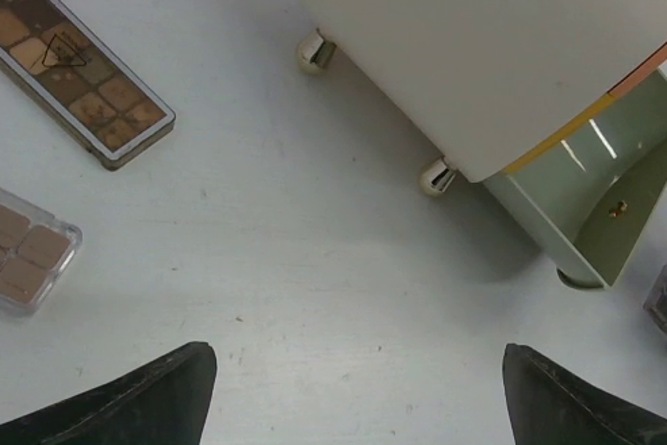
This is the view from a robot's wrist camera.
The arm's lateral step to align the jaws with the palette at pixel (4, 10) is 8.1 in to the left.
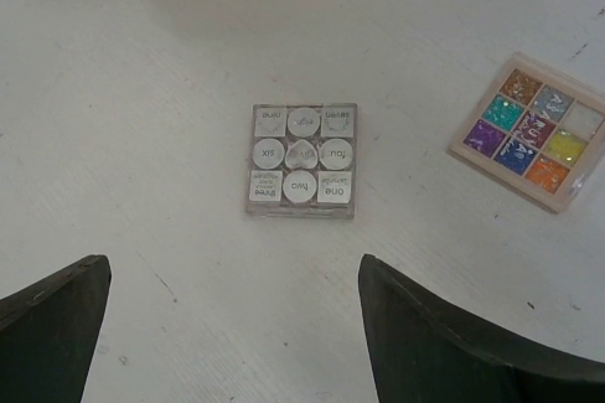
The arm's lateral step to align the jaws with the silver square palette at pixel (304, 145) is 1.4 in to the right.
